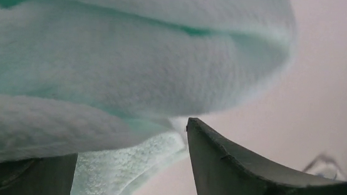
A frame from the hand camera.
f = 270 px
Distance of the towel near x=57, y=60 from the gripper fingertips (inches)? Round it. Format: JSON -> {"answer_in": 2}
